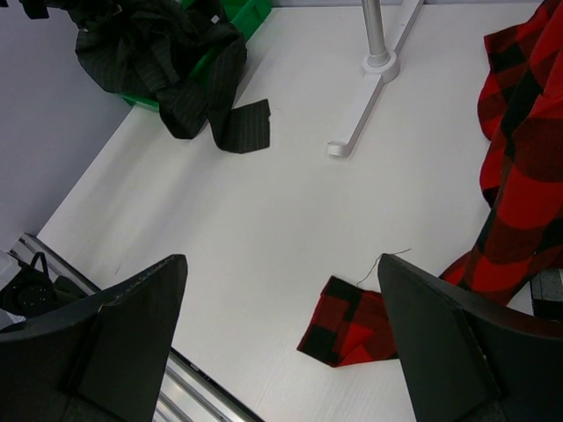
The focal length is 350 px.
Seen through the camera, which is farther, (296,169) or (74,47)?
(74,47)

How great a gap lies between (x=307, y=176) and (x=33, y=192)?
0.63m

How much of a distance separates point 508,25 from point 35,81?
0.86 meters

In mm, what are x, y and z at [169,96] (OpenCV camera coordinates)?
(-218, -223, 645)

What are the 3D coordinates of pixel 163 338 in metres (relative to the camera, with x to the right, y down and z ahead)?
(-0.043, 0.044, 0.122)

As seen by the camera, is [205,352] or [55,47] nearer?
[205,352]

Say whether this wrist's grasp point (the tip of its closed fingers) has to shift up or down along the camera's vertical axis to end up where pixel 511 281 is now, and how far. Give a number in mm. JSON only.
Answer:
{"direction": "down", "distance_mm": 33}

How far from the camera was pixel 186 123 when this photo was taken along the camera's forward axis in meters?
0.66

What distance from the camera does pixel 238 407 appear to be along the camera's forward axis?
0.43 metres

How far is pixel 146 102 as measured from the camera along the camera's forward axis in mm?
719

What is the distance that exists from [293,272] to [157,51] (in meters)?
0.49

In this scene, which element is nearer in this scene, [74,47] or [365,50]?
[365,50]

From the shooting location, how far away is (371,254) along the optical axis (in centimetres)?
44.1

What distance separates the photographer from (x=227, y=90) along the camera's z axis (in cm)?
65.7

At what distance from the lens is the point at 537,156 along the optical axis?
190 mm

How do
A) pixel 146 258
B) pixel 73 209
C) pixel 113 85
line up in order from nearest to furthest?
pixel 146 258 → pixel 113 85 → pixel 73 209

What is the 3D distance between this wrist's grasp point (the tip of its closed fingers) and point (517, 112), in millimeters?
215

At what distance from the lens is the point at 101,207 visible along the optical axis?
0.70 metres

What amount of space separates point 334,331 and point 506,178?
0.26m

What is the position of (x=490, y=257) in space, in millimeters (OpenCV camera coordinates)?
(151, 31, 251)

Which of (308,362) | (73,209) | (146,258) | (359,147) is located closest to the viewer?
(308,362)

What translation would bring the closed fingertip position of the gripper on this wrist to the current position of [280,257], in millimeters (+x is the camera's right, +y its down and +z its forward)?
(-5, 41, 340)

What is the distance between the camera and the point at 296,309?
446 mm

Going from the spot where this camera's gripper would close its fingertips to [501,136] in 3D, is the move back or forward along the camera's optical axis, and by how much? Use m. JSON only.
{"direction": "forward", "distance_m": 0.119}

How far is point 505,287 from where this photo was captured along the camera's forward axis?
0.27m

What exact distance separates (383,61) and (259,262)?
370 mm

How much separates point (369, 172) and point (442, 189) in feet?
0.33
